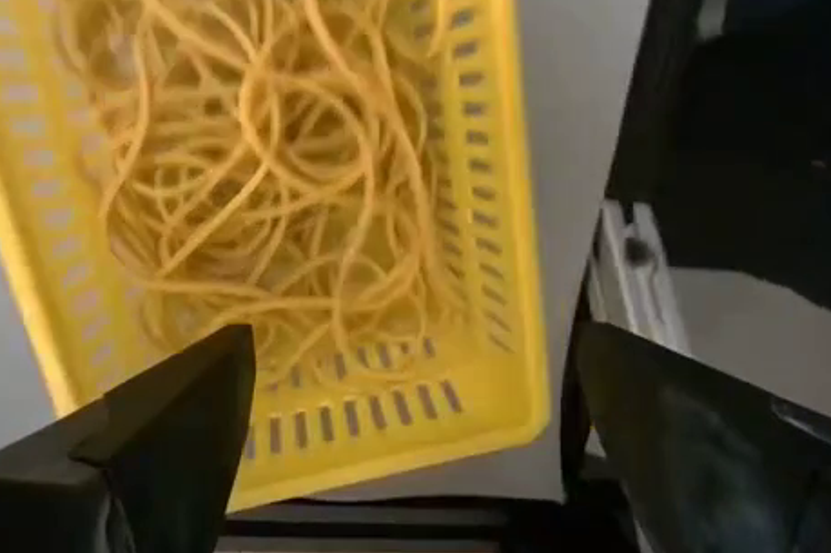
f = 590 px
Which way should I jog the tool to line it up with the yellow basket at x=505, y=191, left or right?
Easy: right.
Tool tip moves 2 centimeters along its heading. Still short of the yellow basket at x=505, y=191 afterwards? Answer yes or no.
yes
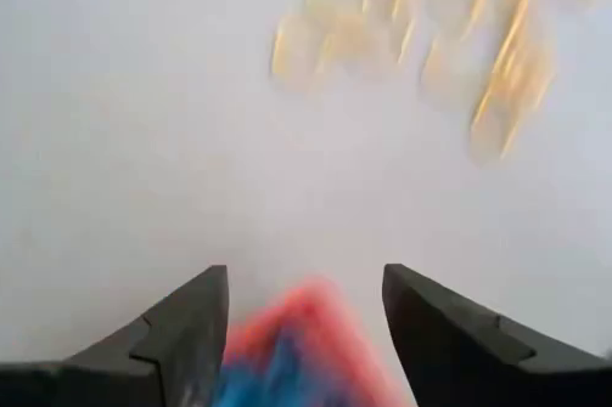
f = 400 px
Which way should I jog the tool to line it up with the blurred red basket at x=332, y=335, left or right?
Easy: right.
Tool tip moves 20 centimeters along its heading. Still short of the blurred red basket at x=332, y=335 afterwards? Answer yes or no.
no
